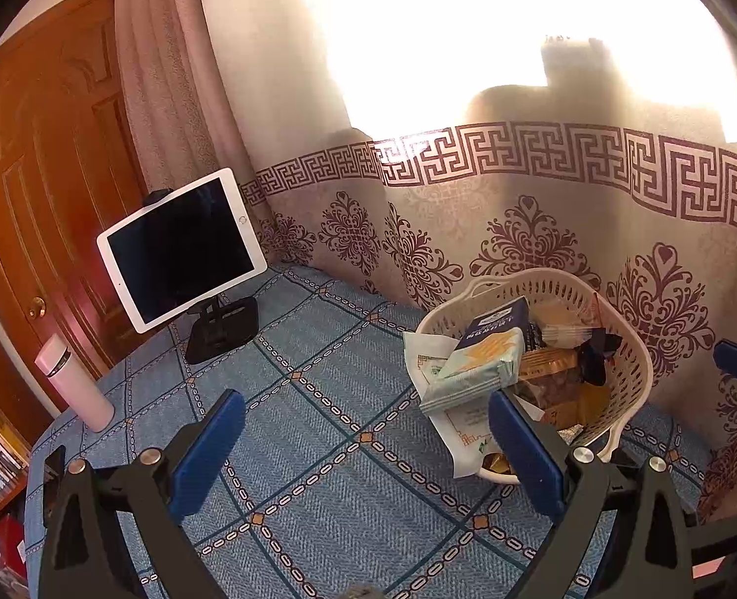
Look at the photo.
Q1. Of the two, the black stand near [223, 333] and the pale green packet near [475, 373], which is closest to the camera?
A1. the pale green packet

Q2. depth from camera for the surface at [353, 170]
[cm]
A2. 39.4 cm

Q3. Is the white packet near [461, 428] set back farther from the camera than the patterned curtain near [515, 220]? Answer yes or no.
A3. no

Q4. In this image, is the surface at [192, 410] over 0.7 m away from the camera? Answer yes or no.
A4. no

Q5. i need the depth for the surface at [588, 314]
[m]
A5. 0.213 m

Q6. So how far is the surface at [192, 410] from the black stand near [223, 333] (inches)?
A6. 5.5 in

